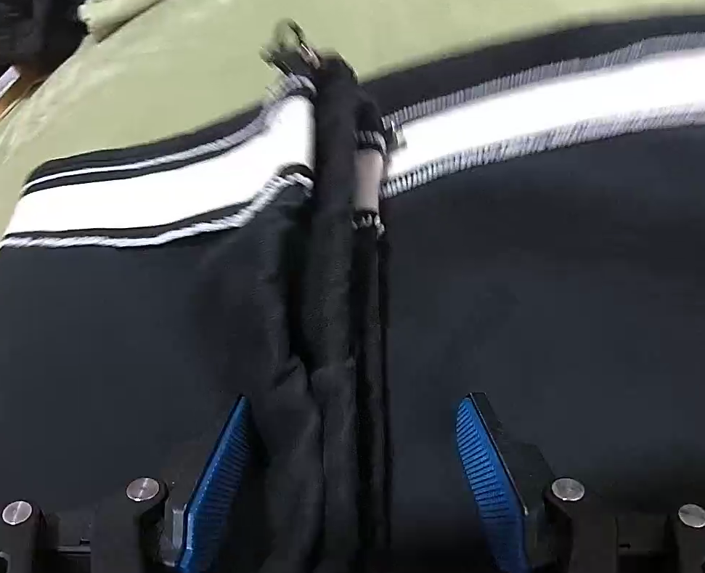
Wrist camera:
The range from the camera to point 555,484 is 0.07 metres.
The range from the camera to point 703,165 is 0.11 metres.
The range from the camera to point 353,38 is 0.27 metres.
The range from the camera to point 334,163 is 0.14 metres.
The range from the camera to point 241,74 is 0.29 metres.
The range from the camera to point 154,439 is 0.13 metres.
